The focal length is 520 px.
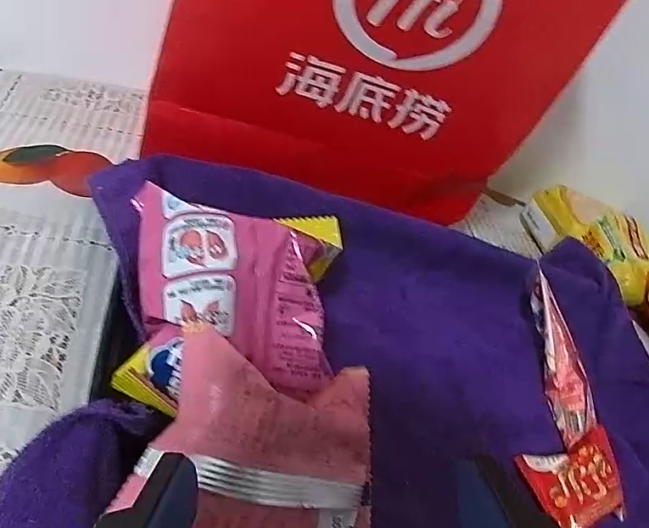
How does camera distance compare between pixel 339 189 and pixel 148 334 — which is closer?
pixel 148 334

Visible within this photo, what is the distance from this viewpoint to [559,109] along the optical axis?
1.416ft

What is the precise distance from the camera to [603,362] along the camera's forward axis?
0.315 m

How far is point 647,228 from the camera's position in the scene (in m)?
0.558

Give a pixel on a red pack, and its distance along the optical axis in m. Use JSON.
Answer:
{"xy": [579, 480], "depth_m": 0.220}

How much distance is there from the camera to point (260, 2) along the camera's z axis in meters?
0.232

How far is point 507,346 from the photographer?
30.1 centimetres

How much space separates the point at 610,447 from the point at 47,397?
0.931 feet

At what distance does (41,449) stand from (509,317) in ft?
0.923

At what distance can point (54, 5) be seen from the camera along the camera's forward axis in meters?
0.311

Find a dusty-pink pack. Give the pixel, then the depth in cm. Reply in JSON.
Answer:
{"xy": [270, 446], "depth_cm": 13.0}

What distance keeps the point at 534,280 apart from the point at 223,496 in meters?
0.247

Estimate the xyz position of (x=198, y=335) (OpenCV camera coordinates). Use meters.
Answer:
(-0.039, 0.021, 0.155)

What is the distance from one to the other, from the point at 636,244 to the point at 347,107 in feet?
1.083

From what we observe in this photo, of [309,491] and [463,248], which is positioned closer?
[309,491]

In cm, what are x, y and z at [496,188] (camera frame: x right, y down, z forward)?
(16.7, -7.7, 48.7)

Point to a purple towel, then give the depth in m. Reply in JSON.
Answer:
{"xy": [422, 318], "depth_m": 0.290}

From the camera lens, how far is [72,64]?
0.346 m

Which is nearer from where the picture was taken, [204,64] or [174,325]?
[174,325]

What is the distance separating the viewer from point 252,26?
0.241 m
